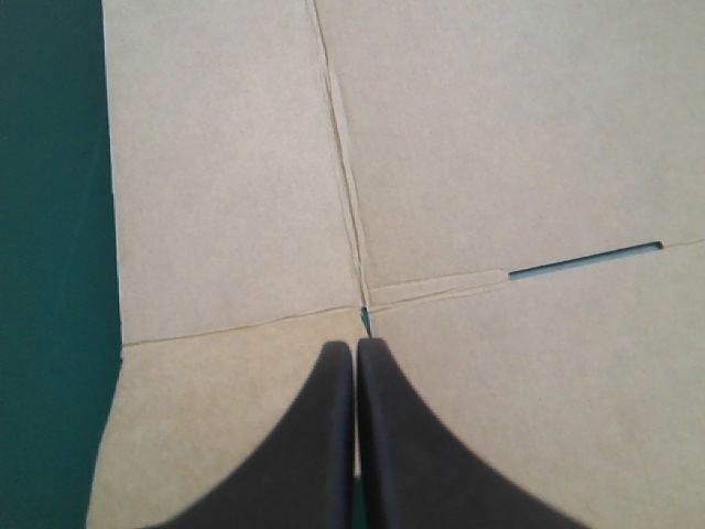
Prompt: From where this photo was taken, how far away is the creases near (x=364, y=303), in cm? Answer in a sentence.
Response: Measured from the camera, the creases near (x=364, y=303) is 21.2 centimeters away.

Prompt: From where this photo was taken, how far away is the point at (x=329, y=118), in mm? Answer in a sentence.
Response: The point at (x=329, y=118) has a depth from the camera of 244 millimeters.

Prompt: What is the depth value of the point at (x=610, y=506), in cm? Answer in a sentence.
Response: Relative to the camera, the point at (x=610, y=506) sits at a depth of 17.5 centimeters.

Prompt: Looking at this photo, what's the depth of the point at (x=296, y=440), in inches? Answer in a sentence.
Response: In this image, the depth of the point at (x=296, y=440) is roughly 3.1 inches.

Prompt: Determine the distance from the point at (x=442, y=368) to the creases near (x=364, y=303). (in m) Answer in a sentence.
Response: Going straight from the point at (x=442, y=368) to the creases near (x=364, y=303) covers 0.038 meters.

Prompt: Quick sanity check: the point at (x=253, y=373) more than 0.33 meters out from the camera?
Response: Nope

